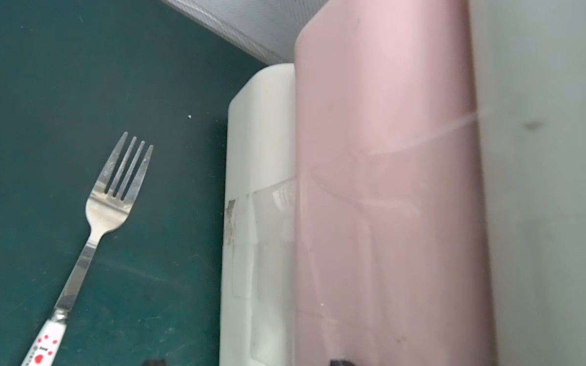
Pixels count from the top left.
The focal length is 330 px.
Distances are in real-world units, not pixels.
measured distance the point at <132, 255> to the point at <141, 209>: 3 centimeters
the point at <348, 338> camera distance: 10 centimeters
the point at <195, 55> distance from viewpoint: 24 centimeters
